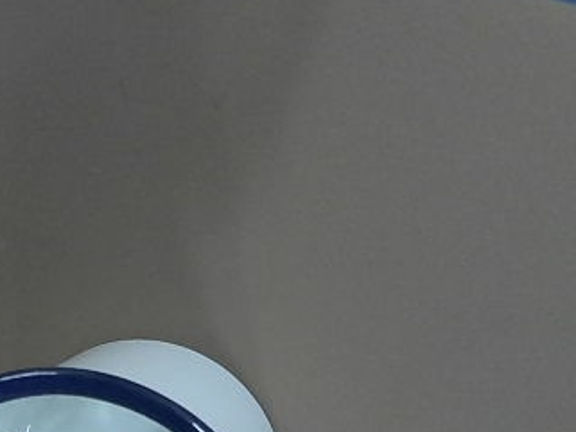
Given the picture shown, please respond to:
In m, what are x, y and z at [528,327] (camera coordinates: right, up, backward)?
(0.078, -0.037, -0.285)

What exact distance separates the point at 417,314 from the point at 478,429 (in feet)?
0.144

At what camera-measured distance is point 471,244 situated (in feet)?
0.937

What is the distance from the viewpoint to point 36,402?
192mm

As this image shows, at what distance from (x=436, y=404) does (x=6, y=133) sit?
7.00 inches

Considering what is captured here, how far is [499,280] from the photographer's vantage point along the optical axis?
28.5cm

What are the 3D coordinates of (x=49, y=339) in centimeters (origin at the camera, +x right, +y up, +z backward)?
(-8.6, -4.5, -29.2)

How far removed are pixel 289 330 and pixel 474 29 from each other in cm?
11.5

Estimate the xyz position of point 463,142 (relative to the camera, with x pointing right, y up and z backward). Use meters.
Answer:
(0.056, 0.023, -0.286)

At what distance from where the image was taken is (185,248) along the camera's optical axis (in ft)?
0.951

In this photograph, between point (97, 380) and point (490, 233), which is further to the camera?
point (490, 233)

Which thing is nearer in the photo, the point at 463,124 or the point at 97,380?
the point at 97,380

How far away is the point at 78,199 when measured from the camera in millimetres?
292

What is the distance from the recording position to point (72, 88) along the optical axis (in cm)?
29.2

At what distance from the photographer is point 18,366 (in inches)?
11.53

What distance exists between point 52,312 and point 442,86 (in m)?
0.154

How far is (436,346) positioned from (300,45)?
0.364 feet

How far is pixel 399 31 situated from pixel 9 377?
17.1 cm

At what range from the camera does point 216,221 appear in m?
0.290

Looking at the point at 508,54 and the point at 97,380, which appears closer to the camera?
the point at 97,380

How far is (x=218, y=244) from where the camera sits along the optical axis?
0.289 meters
